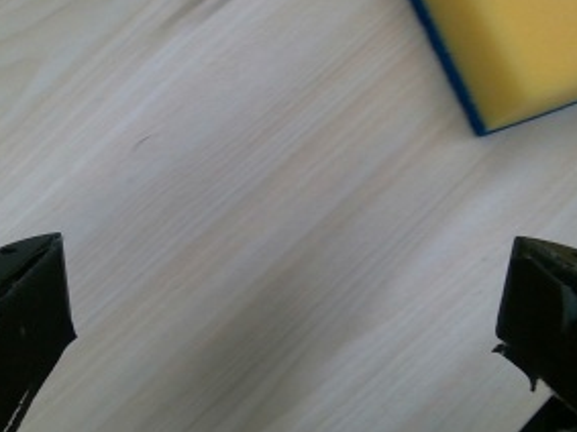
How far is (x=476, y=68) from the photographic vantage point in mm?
181

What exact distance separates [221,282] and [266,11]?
0.120 m

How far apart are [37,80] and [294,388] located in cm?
16.4

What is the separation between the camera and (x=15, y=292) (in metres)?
0.067

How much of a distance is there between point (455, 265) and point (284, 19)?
0.127 meters

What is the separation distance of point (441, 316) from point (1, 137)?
0.192 meters

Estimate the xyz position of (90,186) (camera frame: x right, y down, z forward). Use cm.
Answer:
(-8.0, -1.2, 17.2)

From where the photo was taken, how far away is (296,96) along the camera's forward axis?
0.623 ft

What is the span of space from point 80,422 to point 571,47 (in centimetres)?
22.4

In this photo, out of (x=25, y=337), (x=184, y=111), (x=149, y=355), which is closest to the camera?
(x=25, y=337)

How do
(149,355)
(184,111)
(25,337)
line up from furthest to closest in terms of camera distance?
(184,111)
(149,355)
(25,337)

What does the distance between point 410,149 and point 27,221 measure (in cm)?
15.9

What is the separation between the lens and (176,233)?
0.173 m

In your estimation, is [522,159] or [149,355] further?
[522,159]

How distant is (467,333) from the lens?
178 millimetres

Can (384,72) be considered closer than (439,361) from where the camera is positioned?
No

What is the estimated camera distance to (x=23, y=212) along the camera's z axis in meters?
0.167

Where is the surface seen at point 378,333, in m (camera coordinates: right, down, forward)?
(0.034, 0.045, 0.174)

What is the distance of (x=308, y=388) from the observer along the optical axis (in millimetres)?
167

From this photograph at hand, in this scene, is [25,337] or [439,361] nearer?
[25,337]

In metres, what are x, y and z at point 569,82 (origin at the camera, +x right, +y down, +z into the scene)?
(0.099, -0.047, 0.168)

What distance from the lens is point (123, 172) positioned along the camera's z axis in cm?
17.5

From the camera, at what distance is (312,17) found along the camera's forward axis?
199 millimetres
